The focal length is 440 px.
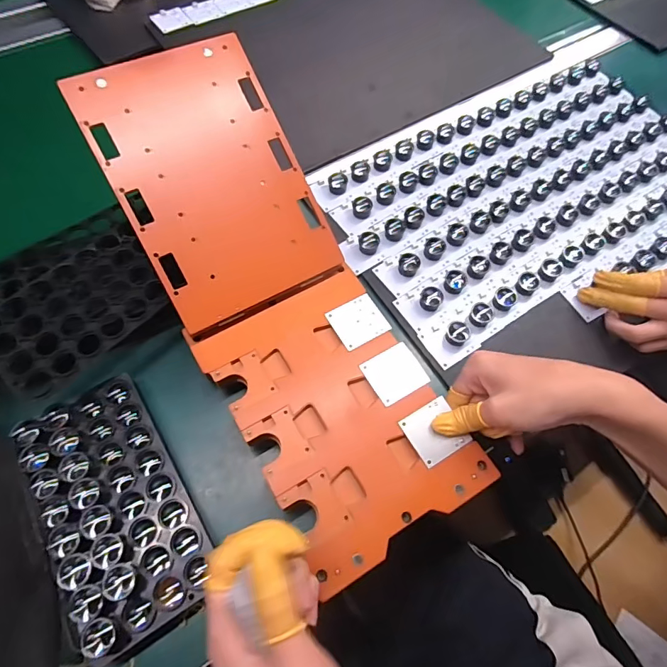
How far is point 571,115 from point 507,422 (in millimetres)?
480

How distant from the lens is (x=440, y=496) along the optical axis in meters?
0.35

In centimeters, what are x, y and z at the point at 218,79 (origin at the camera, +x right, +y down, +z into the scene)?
(-10.4, -23.0, 39.7)

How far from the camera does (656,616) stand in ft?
2.72

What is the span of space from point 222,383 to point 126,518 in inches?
5.00

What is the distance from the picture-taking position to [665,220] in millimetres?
510

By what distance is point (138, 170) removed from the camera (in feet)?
1.23

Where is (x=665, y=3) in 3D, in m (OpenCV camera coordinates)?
(0.585, -0.581, 0.774)

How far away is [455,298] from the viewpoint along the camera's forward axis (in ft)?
1.51

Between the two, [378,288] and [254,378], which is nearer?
[254,378]

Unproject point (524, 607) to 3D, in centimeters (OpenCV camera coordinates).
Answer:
(20.5, 29.5, 47.3)

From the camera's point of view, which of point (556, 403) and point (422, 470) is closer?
point (556, 403)

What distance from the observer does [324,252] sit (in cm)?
42.0

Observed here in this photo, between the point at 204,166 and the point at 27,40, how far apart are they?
49.1 centimetres

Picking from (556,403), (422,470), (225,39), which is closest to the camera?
(556,403)

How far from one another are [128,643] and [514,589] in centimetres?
39.6

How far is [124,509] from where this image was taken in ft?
1.14

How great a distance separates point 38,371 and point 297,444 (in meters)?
0.22

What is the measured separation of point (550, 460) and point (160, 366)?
79.5 centimetres

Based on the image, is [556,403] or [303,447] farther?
[303,447]

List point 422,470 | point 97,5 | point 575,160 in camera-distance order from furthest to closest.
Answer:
point 97,5 → point 575,160 → point 422,470

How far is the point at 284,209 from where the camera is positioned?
40.7cm

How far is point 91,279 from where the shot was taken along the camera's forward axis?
39.1cm
